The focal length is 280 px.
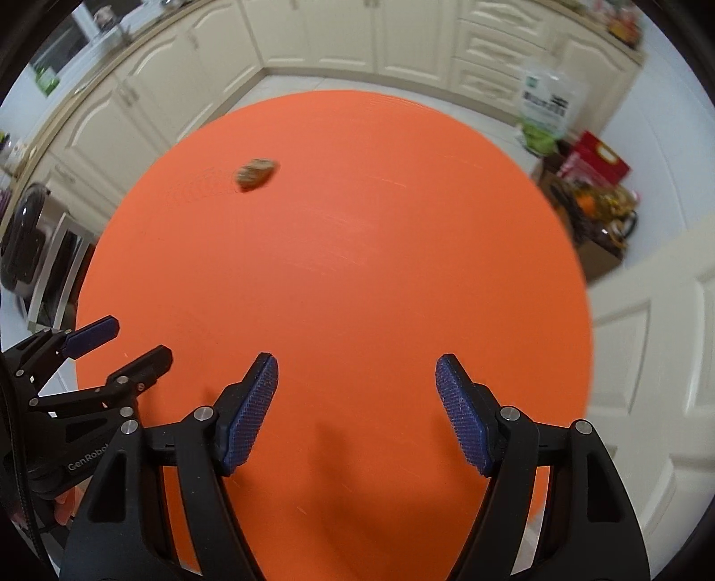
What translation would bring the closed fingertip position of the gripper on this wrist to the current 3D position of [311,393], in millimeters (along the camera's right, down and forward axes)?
(-29, 33, 42)

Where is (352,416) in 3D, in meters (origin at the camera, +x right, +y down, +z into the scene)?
(-0.001, 0.083, 0.164)

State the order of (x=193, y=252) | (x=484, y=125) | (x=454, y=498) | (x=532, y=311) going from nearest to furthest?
(x=454, y=498), (x=532, y=311), (x=193, y=252), (x=484, y=125)

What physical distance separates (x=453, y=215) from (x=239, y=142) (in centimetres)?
22.8

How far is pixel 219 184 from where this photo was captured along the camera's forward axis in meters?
0.23

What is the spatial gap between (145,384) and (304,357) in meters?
0.10

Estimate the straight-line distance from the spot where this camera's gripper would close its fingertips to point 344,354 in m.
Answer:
0.05

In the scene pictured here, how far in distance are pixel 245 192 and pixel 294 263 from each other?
9.0 centimetres

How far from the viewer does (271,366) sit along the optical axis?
0.11m

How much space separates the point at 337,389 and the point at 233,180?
0.672ft

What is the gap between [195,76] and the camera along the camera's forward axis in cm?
99.3

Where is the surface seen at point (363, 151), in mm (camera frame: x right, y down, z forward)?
(8, -122, 225)

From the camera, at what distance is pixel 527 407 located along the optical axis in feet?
0.51

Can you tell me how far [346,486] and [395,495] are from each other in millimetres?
33

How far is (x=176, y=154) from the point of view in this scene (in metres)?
0.26

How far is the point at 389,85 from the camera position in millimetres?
1256

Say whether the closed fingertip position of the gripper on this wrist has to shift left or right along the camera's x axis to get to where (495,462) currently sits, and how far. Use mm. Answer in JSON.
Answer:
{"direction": "right", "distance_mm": 40}

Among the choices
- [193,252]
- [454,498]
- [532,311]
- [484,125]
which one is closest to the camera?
[454,498]

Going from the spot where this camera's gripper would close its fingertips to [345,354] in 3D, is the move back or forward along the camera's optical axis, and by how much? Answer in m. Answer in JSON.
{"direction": "forward", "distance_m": 0.048}

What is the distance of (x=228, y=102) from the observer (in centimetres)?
132.3

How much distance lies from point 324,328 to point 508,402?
5.48 inches

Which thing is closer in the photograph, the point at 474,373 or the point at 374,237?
the point at 474,373

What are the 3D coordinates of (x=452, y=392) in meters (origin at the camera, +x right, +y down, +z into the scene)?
(0.038, 0.040, 0.097)

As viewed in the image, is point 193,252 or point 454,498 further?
point 193,252

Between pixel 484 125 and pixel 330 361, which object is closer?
pixel 330 361

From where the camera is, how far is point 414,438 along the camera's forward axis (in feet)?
0.52

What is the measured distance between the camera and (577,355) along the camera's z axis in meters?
0.16
